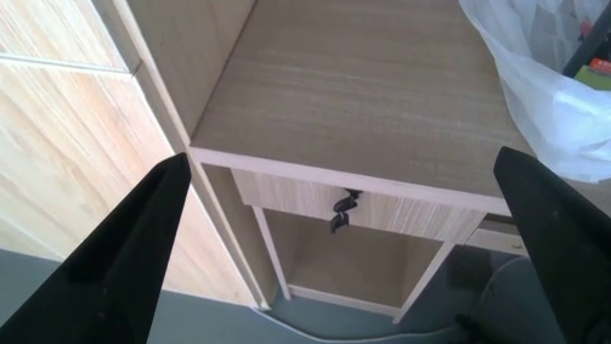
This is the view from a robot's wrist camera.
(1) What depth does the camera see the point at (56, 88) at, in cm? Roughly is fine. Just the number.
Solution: 34
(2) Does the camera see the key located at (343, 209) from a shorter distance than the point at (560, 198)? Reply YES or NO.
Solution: NO
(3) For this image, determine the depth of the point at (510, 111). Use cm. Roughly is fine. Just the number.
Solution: 40
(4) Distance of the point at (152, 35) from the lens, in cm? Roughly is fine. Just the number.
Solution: 31
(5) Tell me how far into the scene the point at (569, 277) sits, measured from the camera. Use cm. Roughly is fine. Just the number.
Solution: 9
